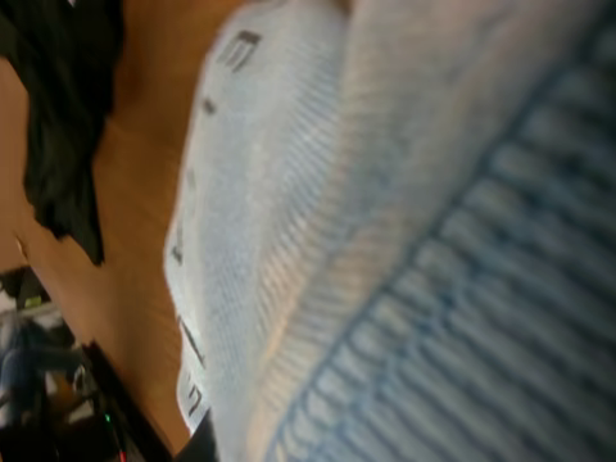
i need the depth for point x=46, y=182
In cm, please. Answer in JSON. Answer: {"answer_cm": 54.6}
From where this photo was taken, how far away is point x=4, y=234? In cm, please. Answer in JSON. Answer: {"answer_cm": 86.3}
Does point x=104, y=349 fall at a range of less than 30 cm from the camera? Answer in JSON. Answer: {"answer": false}
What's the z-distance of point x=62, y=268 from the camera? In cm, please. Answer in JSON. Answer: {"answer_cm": 68.2}
